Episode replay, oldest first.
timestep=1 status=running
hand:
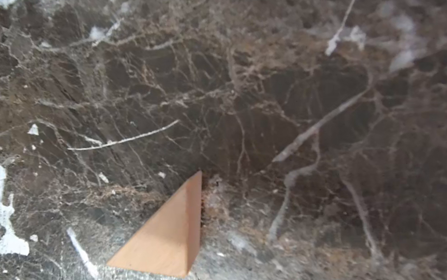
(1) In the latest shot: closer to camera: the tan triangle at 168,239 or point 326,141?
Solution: tan triangle at 168,239
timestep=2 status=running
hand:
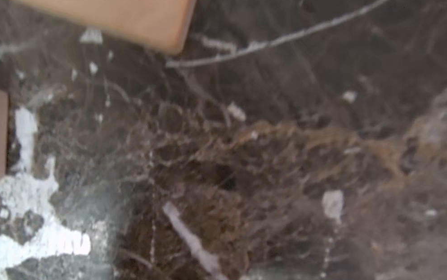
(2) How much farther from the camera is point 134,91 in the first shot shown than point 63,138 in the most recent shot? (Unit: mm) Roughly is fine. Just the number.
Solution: 56
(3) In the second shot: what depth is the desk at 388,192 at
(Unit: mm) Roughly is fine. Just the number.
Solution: 115
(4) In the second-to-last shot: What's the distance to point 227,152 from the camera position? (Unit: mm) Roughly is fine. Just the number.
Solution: 151
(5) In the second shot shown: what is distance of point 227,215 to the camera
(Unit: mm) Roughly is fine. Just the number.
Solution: 111
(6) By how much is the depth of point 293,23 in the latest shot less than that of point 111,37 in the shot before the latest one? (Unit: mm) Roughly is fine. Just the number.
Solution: 55
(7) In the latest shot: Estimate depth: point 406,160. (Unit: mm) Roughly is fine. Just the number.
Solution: 113
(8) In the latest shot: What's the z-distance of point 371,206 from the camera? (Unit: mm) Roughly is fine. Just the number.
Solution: 116
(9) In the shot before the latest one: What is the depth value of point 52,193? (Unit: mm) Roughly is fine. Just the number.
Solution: 162
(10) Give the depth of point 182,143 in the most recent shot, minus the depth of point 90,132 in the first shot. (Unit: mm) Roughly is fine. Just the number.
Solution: -55
